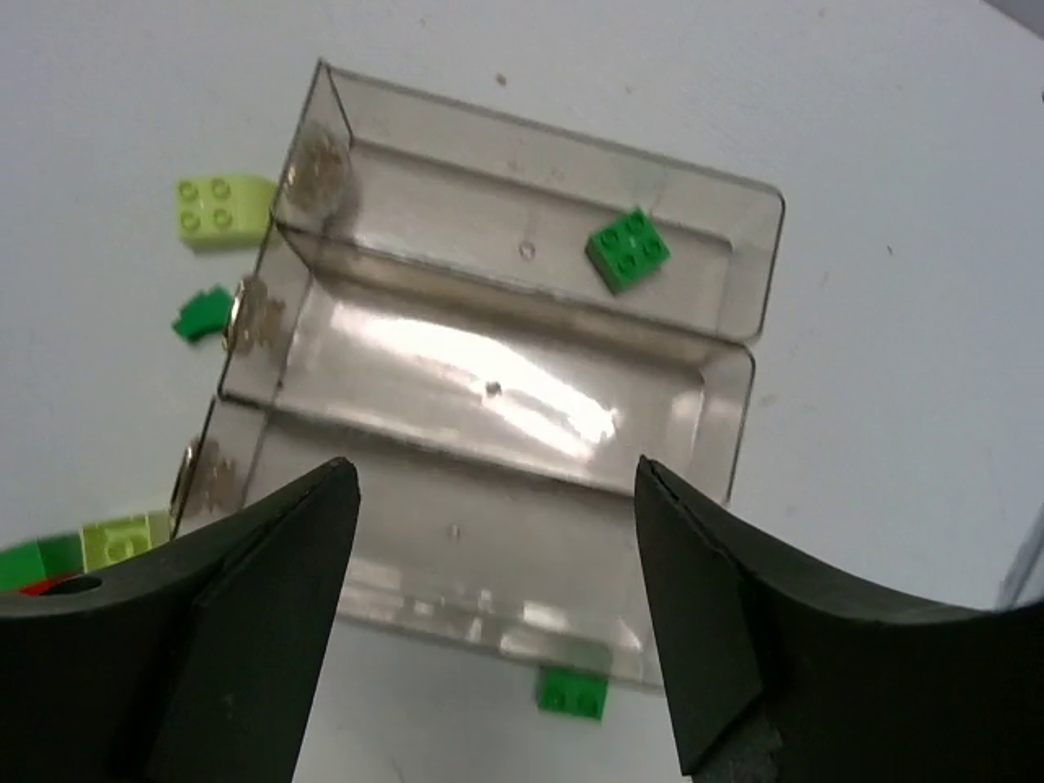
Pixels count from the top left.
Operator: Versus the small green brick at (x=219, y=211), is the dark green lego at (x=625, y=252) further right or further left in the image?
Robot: Right
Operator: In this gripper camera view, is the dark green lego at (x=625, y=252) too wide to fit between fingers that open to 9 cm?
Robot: No
